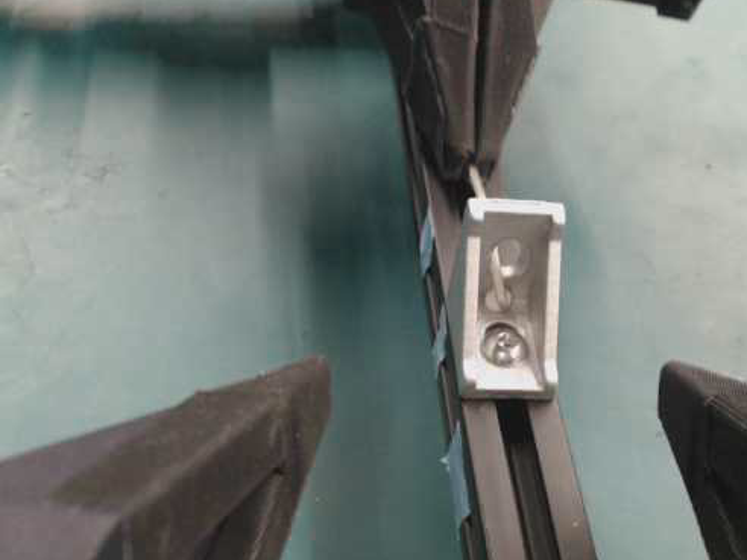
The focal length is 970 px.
true width of the fitting = 1 in
the fitting depth from viewpoint = 8 in
